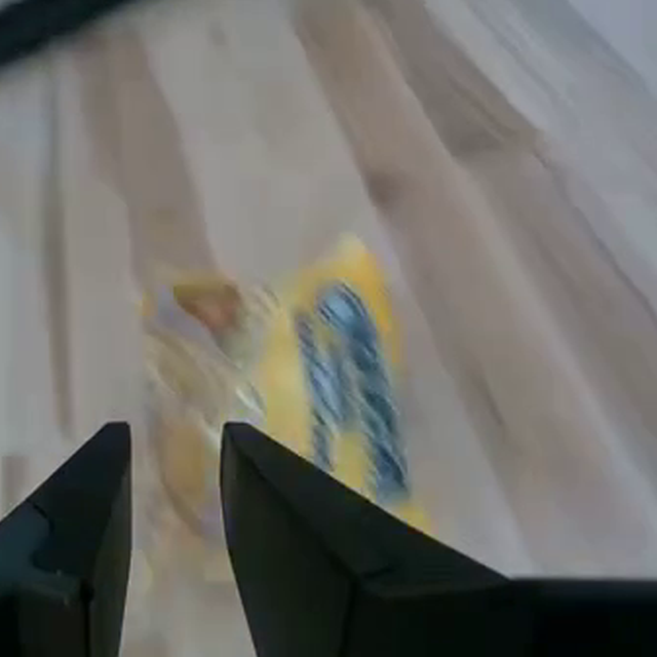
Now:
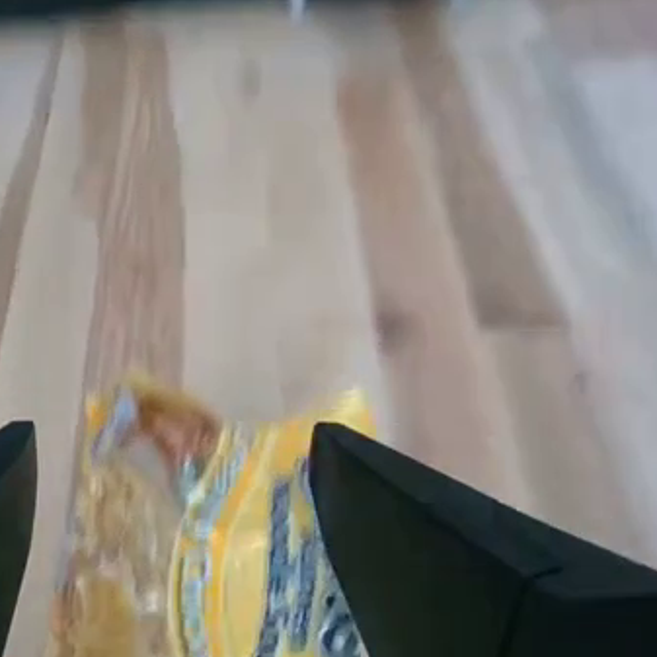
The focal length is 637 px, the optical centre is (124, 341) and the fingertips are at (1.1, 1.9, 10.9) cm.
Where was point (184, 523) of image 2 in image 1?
[232, 366]
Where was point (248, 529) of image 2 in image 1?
[284, 360]
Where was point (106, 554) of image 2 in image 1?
[178, 403]
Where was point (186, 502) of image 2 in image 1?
[231, 351]
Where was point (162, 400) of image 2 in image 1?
[197, 288]
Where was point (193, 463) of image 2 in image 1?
[231, 323]
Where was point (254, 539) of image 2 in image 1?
[291, 363]
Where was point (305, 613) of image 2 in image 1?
[345, 405]
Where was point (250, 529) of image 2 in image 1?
[285, 359]
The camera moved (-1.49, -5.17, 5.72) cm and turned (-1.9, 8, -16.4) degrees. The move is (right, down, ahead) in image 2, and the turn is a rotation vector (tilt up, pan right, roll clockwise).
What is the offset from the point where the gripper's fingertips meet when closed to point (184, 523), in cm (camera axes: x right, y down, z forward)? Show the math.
In image 1: (232, 366)
Lens distortion: small
With the camera's turn undone = (232, 366) rotated by (1.9, -8, 16.4) degrees = (135, 361)
Disparity in y = 361 - 523 = -162 px
Pixels from centre = 361 - 341 = 20 px
Depth = (focal length × move down - pixels from centre × move ahead) / disparity = (637 × (-5.17) - 20 × 5.72) / (-162) = (-3293.29 - 114.4) / (-162) = -3407.69 / (-162) = 21.0 cm
Right of the camera = (x - centre x) × depth / focal length = (184 - 124) × 21.0 / 637 = 2.0 cm
Down from the camera = (y - centre y) × depth / focal length = (523 - 341) × 21.0 / 637 = 6.0 cm
Offset = (right, down, depth) - fingertips = (2.0, 6.0, 21.0) - (1.1, 1.9, 10.9) = (0.9, 4.1, 10.1) cm
Between the fingers? no
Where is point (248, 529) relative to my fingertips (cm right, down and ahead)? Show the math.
In image 1: (284, 360)
Lens distortion: small
With the camera's turn undone = (284, 360) rotated by (1.9, -8, 16.4) degrees = (185, 370)
Disparity in y = 370 - 529 = -159 px
Pixels from centre = 370 - 341 = 29 px
Depth = (focal length × move down - pixels from centre × move ahead) / disparity = (637 × (-5.17) - 29 × 5.72) / (-159) = (-3293.29 - 165.88) / (-159) = -3459.17 / (-159) = 21.8 cm
Right of the camera = (x - centre x) × depth / focal length = (248 - 124) × 21.8 / 637 = 4.2 cm
Down from the camera = (y - centre y) × depth / focal length = (529 - 341) × 21.8 / 637 = 6.4 cm
Offset = (right, down, depth) - fingertips = (4.2, 6.4, 21.8) - (1.1, 1.9, 10.9) = (3.1, 4.5, 10.9) cm
Between the fingers? no
